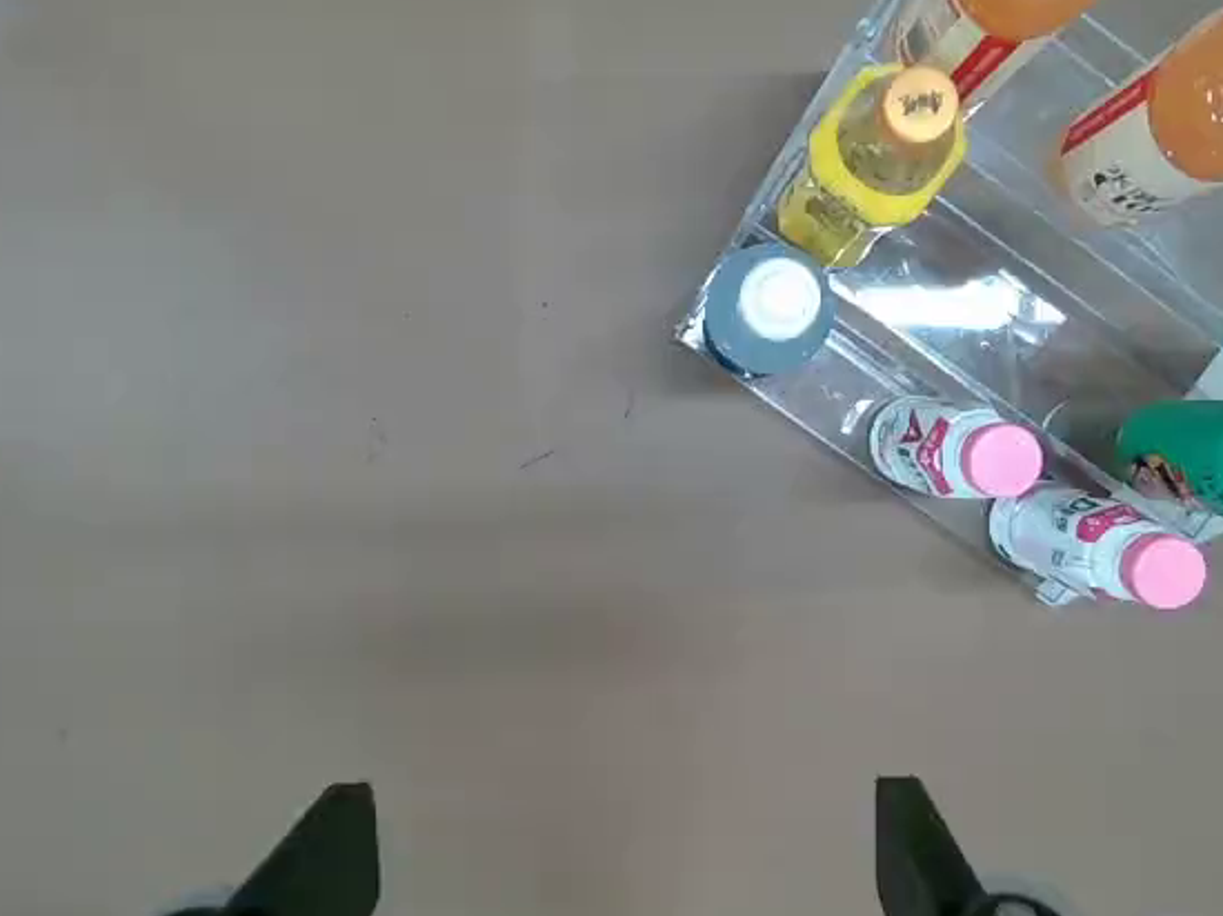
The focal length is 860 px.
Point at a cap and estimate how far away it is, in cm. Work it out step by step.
Pixel: (1164, 570)
Edges: (1121, 571), (1206, 571)
Span in the image = 1206 − 1121 = 85 px
Actual span ≈ 4.4 cm
Depth = focal length × actual span / span in the image = 860 × 4.4 / 85 = 44.5 cm
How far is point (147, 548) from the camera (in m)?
0.67
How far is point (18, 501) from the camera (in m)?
0.66
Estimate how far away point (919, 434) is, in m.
0.53
